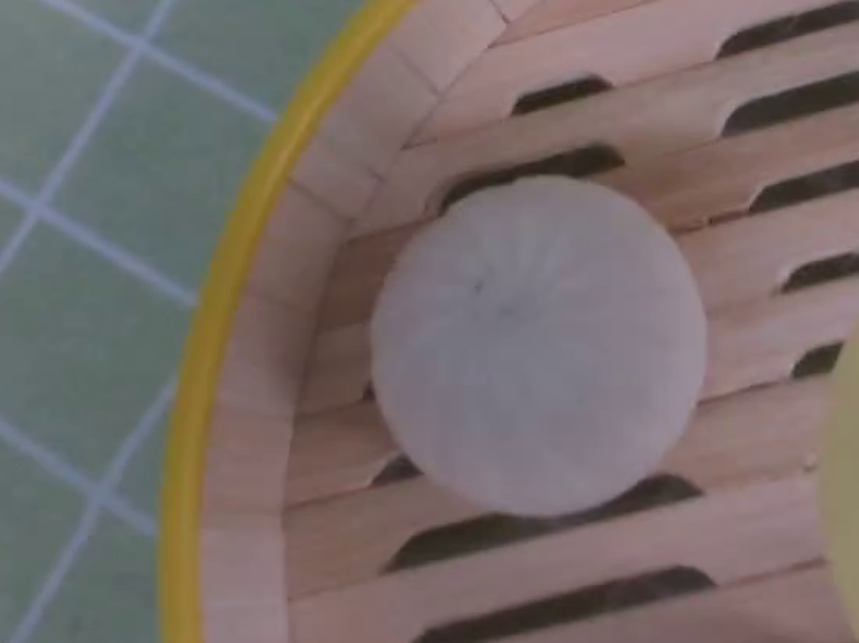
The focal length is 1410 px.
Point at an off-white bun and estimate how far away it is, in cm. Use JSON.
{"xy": [538, 331], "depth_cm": 20.5}
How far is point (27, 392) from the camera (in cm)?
29.0
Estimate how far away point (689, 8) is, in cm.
25.4
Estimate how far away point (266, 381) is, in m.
0.234
